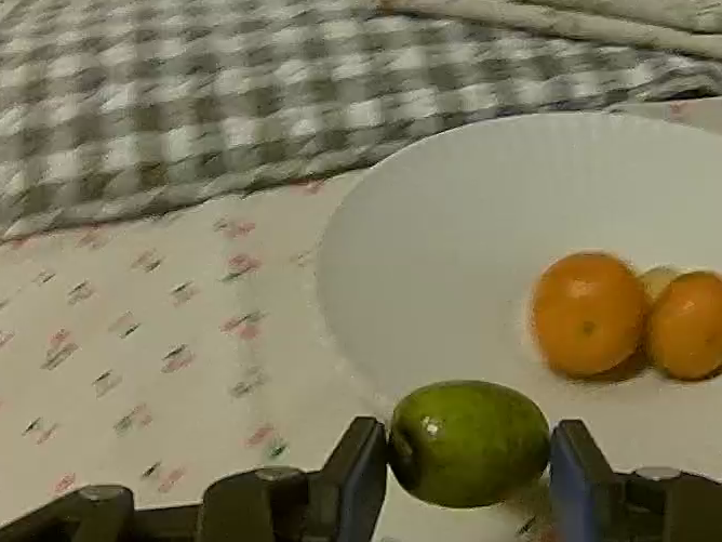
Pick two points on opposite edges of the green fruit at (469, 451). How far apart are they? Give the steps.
Actual size ≈ 2.4 cm
Edge pixels: (469, 381), (469, 506)
Apparent size = 506 - 381 = 125 px
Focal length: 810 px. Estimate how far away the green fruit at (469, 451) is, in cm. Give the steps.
Distance = focal length × actual size / apparent size = 810 × 2.4 / 125 = 15.6 cm
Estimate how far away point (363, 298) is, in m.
0.282
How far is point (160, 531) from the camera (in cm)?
9.1
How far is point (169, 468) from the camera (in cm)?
25.6
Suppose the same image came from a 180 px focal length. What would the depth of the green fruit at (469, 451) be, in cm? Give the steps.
Distance = focal length × actual size / apparent size = 180 × 2.4 / 125 = 3.5 cm
